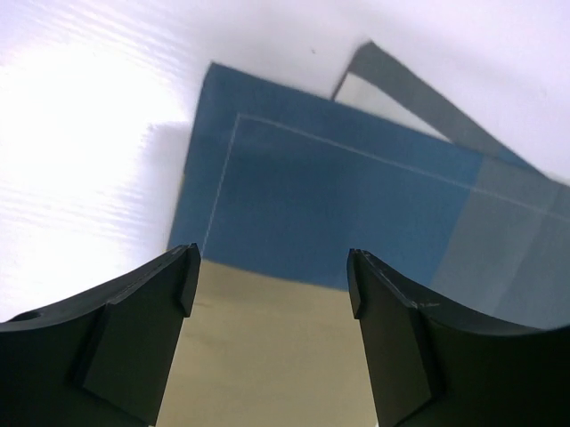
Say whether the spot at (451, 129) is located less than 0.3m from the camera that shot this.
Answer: Yep
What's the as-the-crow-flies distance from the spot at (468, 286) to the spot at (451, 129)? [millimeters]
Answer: Approximately 112mm
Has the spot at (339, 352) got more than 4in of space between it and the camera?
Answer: Yep
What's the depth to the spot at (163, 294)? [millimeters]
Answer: Approximately 118mm
